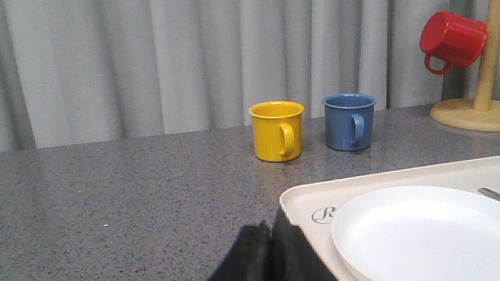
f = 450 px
If the image is read out row by row starting from the top, is the red mug reached after the wooden mug tree?
no

Suppose the image is cut in two down the middle and only the left piece is saved. Is the red mug in the saved piece?
no

